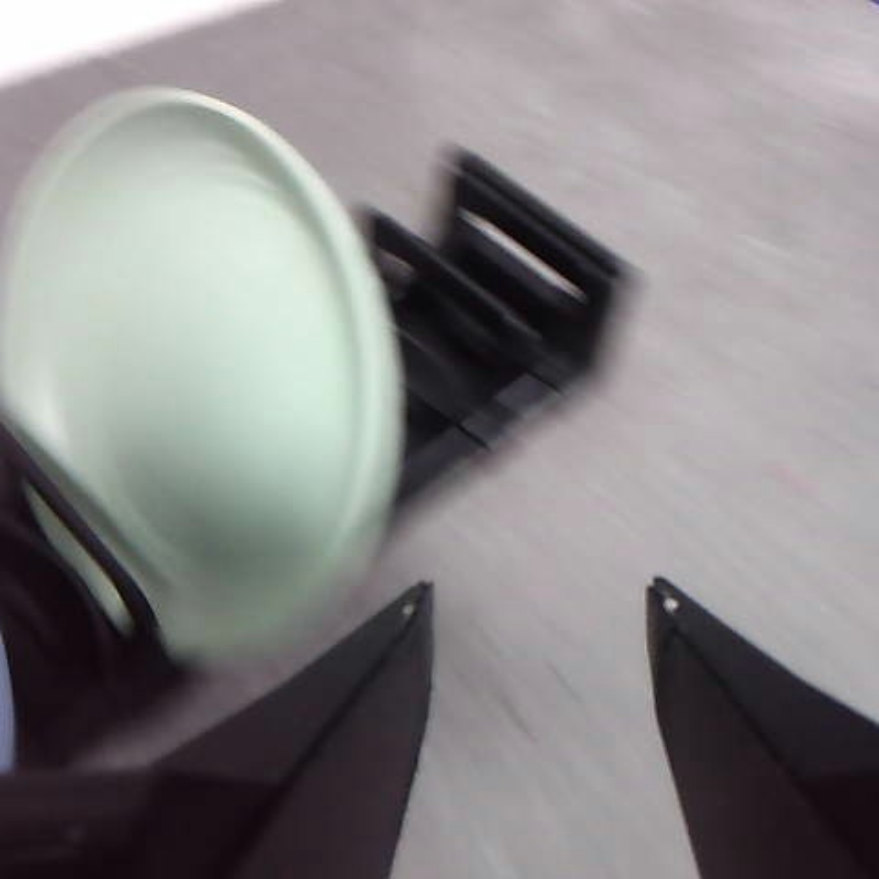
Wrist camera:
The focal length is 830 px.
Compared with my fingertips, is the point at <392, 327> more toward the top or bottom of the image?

Top

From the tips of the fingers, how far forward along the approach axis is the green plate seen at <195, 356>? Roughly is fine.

17 centimetres

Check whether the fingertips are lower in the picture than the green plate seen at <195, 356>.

Yes

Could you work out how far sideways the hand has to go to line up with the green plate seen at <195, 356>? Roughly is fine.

Left by 12 centimetres

